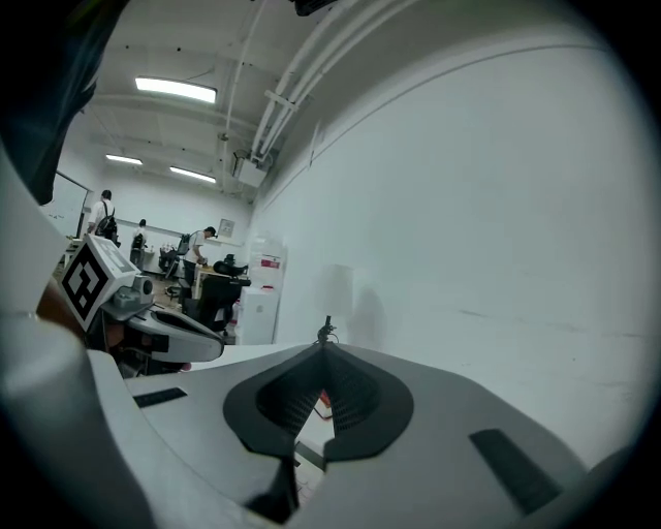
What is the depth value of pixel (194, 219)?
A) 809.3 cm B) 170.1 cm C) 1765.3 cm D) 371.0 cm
D
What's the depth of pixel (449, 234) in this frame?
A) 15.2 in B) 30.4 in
A
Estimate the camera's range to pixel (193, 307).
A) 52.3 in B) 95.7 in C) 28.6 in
A
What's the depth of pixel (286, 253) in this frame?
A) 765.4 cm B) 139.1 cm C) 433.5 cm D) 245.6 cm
B
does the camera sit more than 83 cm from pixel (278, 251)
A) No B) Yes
B
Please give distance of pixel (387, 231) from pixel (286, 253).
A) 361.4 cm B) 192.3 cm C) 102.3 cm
C
